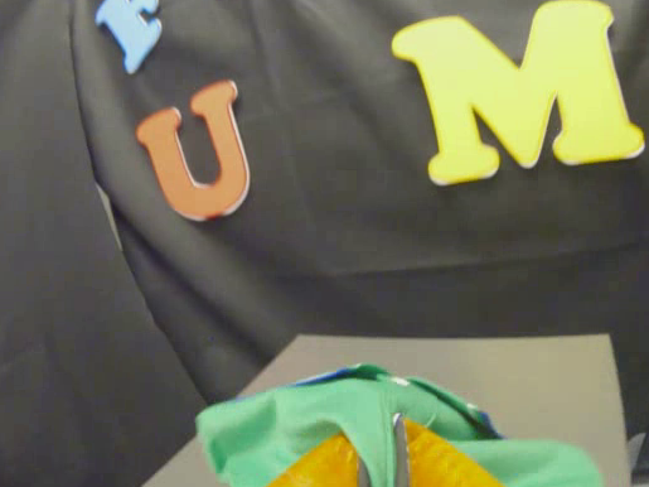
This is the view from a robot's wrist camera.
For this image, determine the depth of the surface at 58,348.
about 75.4 cm
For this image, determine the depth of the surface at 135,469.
about 81.5 cm
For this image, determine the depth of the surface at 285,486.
about 9.5 cm
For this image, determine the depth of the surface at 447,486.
about 8.8 cm
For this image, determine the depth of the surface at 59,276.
about 79.2 cm
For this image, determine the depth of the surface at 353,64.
about 62.7 cm
